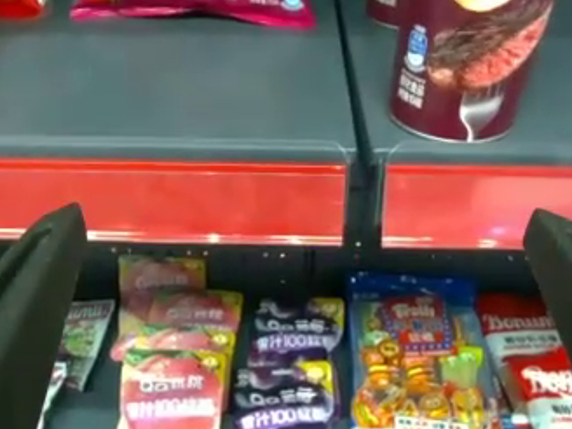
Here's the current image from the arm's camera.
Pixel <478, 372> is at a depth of 619 mm.
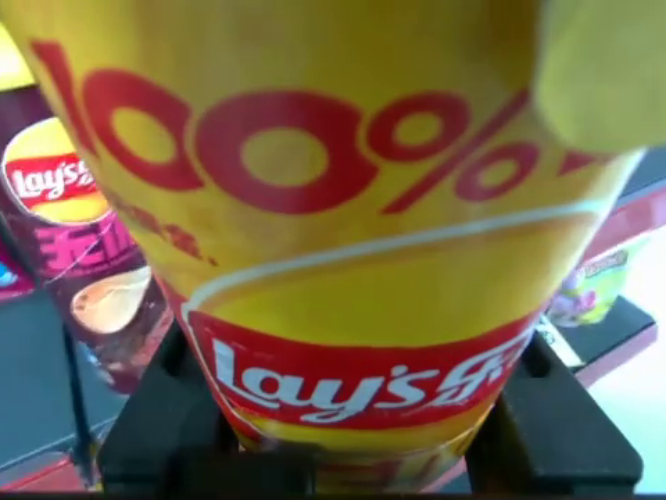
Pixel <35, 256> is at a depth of 201 mm.
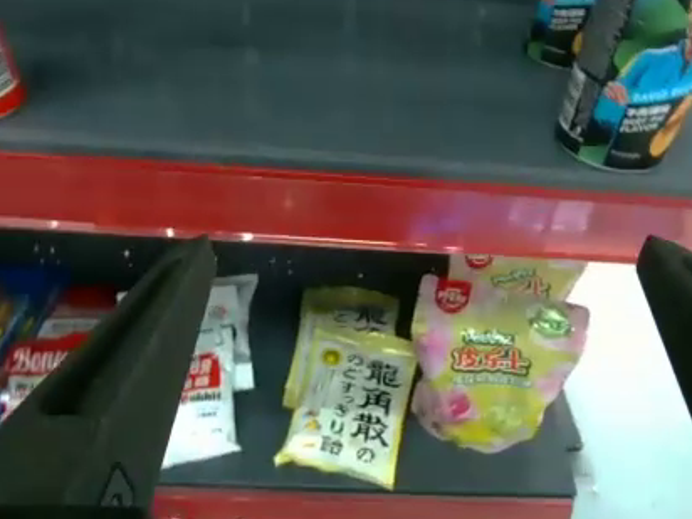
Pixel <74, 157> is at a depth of 305 mm.
